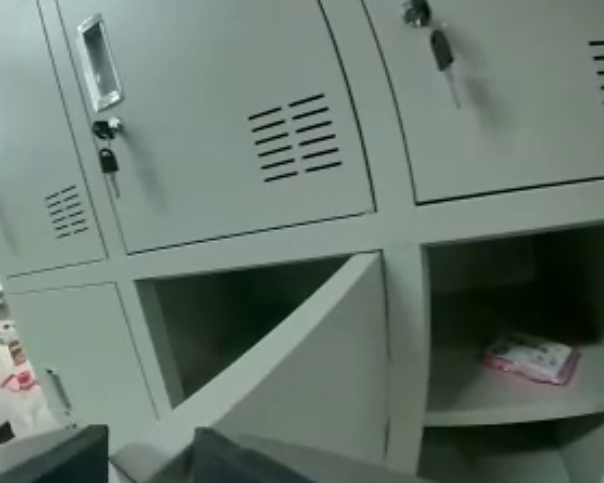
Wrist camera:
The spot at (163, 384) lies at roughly 14.6 in from the camera.
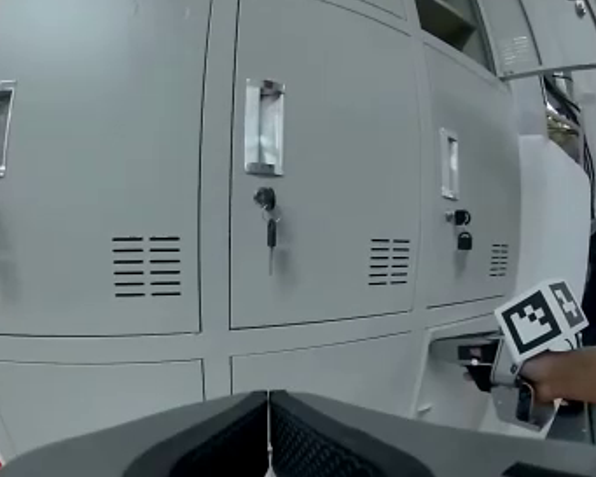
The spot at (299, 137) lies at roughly 11.4 in from the camera.
